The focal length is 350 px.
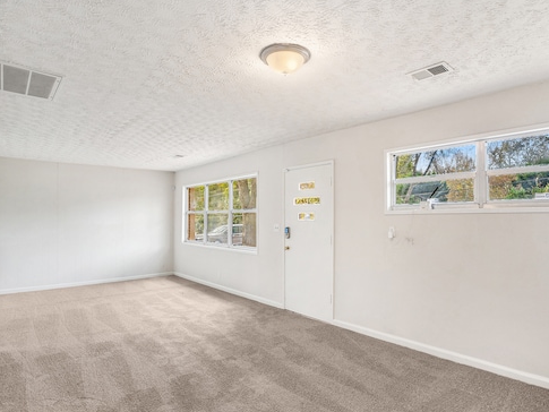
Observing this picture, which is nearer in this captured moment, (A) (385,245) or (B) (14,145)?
(A) (385,245)

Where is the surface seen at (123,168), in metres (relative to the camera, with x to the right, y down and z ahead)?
(-3.21, -0.81, 7.65)

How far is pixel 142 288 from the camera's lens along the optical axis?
22.5 feet

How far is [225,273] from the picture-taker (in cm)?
649

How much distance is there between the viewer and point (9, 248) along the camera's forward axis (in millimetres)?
6529

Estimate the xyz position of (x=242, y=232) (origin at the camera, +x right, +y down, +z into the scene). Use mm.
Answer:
(-561, 482, 6312)

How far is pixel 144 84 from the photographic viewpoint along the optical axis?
9.78 ft

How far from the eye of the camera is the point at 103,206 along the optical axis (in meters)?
7.45

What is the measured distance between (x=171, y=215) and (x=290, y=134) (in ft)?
15.4

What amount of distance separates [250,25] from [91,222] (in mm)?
6536

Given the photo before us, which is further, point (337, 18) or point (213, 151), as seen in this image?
point (213, 151)

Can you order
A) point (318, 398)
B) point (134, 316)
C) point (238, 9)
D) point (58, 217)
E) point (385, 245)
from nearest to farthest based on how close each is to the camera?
point (238, 9) < point (318, 398) < point (385, 245) < point (134, 316) < point (58, 217)

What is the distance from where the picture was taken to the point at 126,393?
2761 mm

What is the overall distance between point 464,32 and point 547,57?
0.79m

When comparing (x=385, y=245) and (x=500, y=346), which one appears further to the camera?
(x=385, y=245)

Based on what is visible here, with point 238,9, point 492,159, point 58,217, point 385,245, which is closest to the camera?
point 238,9

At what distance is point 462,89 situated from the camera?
2940 millimetres

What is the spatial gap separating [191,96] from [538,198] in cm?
317

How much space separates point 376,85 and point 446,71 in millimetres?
553

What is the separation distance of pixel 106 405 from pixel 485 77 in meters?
3.82

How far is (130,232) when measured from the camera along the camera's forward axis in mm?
7792

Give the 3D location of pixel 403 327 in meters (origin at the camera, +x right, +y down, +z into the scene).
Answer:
(1.38, 1.30, 3.60)

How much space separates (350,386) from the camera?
9.05 ft
